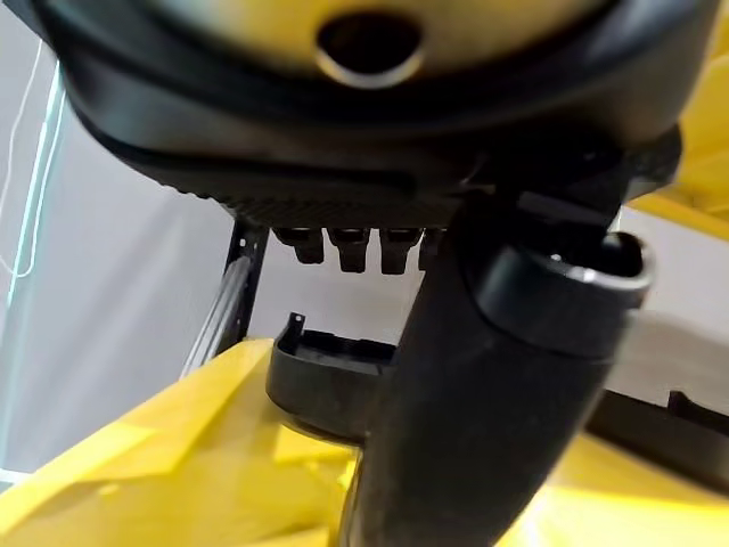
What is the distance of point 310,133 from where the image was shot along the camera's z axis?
0.053m

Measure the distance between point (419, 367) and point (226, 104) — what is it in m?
0.061

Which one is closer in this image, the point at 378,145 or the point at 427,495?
the point at 378,145

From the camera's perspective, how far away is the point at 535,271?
0.198 ft

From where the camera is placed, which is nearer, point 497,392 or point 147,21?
point 147,21

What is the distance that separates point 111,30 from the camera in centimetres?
4.1

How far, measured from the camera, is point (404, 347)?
8.1cm

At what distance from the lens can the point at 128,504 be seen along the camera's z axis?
118mm

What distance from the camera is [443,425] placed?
0.076 metres

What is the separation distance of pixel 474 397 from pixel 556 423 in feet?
0.055

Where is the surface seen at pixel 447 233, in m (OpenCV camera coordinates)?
(0.014, -0.012, 0.073)

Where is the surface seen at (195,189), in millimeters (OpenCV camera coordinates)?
(-35, -19, 66)

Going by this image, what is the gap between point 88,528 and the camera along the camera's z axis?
103 mm

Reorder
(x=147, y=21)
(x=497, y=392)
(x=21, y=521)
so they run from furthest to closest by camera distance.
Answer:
(x=21, y=521), (x=497, y=392), (x=147, y=21)

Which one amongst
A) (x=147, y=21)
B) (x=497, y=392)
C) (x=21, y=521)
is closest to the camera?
(x=147, y=21)

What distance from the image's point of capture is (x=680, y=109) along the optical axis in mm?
56

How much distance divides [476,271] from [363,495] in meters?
0.069

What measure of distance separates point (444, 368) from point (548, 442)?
25mm

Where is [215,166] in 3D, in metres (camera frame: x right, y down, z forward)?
(-0.029, -0.021, 0.060)

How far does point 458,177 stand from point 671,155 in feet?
0.128

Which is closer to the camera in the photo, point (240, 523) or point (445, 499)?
point (445, 499)

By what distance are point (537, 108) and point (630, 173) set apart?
0.024 metres

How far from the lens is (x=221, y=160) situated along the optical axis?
0.196ft
